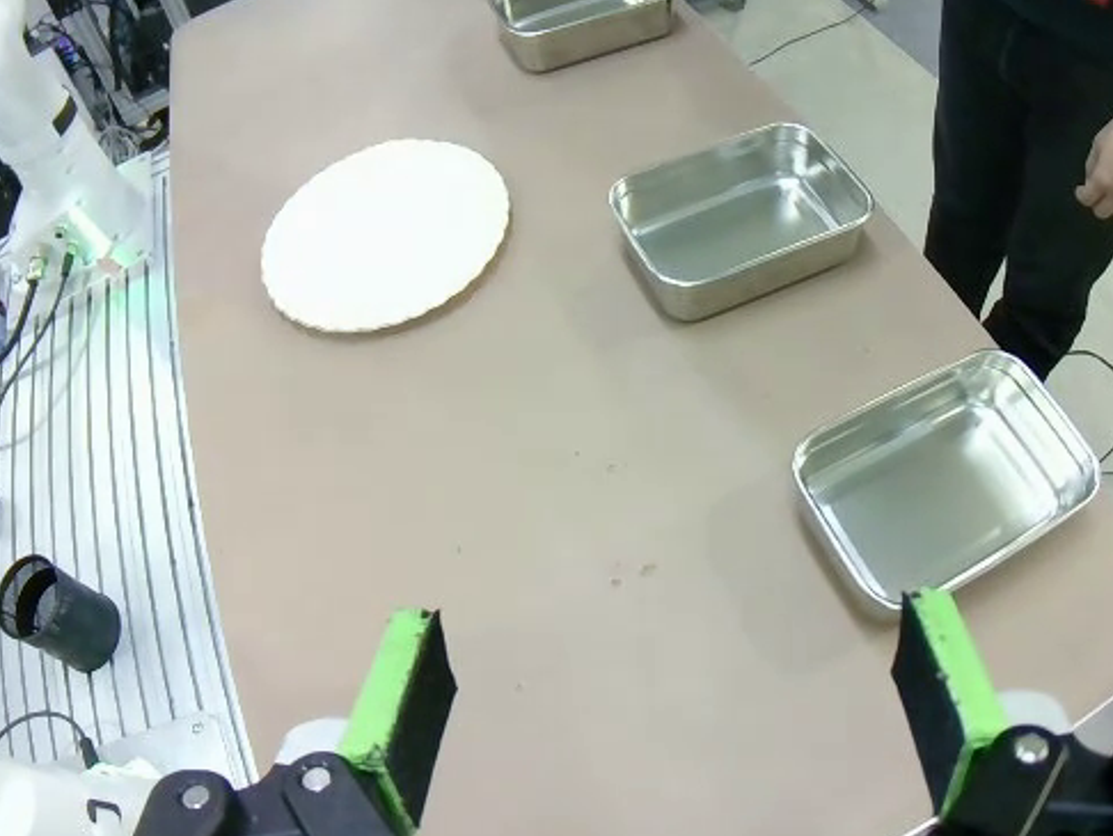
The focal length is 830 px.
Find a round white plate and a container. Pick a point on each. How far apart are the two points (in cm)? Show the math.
Round white plate: pixel (390, 232), depth ≈ 68.5 cm
Container: pixel (727, 225), depth ≈ 66.2 cm
Difference across the image ≈ 28.5 cm
Depth difference = 68.5 - 66.2 = 2.3 cm
Distance = sqrt(difference across the image^2 + depth difference^2) = sqrt(28.5^2 + 2.3^2) = 28.6 cm
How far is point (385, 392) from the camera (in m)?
0.601
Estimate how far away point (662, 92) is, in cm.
76.8
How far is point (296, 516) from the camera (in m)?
0.551
